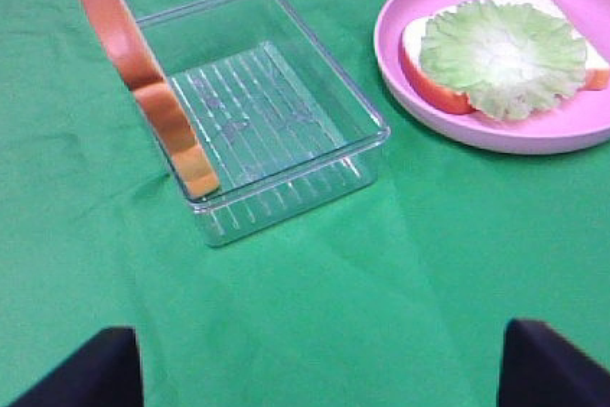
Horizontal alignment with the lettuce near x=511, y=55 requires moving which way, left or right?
right
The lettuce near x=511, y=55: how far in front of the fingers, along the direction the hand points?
0.406 meters
